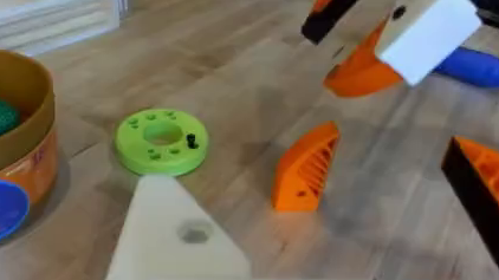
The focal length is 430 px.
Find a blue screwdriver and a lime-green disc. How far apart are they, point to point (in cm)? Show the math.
Blue screwdriver: pixel (477, 67), depth ≈ 60.9 cm
Lime-green disc: pixel (161, 135), depth ≈ 43.3 cm
Offset across the image ≈ 42.1 cm
Depth offset = 60.9 − 43.3 = 17.6 cm
Total distance = √(offset across the image² + depth offset²) = √(42.1² + 17.6²) = 45.6 cm
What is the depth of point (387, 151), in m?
0.471
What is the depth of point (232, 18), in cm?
71.8
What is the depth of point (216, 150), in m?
0.439
